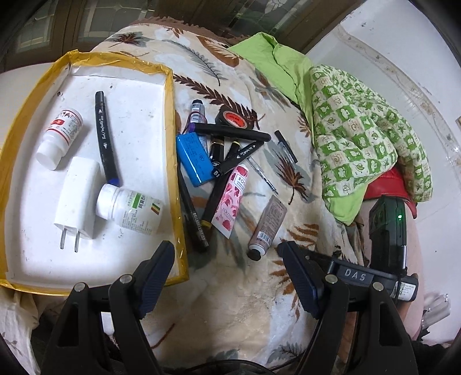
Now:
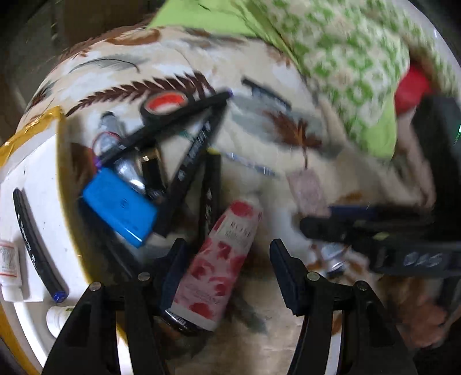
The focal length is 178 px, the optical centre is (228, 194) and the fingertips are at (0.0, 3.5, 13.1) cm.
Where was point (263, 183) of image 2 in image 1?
[268, 192]
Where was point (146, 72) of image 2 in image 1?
[224, 88]
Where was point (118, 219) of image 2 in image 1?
[193, 163]
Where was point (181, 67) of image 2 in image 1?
[245, 100]
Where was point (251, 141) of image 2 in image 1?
[268, 167]
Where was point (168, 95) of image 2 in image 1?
[235, 115]
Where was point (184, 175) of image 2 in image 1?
[232, 163]
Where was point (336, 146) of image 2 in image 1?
[313, 197]
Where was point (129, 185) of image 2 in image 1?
[205, 150]
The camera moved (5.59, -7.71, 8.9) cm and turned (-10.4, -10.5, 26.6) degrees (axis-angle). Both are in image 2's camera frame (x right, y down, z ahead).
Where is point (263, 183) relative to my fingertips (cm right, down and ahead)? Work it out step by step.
In image 1: (268, 192)
Lens distortion: small
With the camera's turn undone = (268, 192) rotated by (10.4, 10.5, -26.6) degrees = (291, 132)
Shift in y = 132 − 183 = -51 px
Pixels from centre = 132 − 194 = -62 px
Depth = (focal length × move down − pixels from centre × move ahead) ÷ shift = (178 × (-7.71) − (-62) × 8.9) ÷ (-51) = (-1372.38 − (-551.8)) ÷ (-51) = -820.58 ÷ (-51) = 16.1 cm
Right of the camera = (x − centre x) × depth ÷ focal length = (263 − 228) × 16.1 ÷ 178 = 3.2 cm
Down from the camera = (y − centre y) × depth ÷ focal length = (183 − 194) × 16.1 ÷ 178 = -1.0 cm
Offset = (right, down, depth) − fingertips = (3.2, -1.0, 16.1) − (0.0, 3.5, 13.1) = (3.2, -4.5, 3.0) cm
Between the fingers? no
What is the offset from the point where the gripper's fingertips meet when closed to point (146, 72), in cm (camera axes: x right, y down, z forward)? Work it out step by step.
In image 1: (224, 88)
Lens distortion: too large to triangulate
Depth ≈ 19.7 cm
Right of the camera ≈ -12.3 cm
Down from the camera ≈ -18.3 cm
Offset = (right, down, depth) − fingertips = (-12.3, -18.3, 19.7) − (0.0, 3.5, 13.1) = (-12.3, -21.8, 6.6) cm
Between the fingers? no
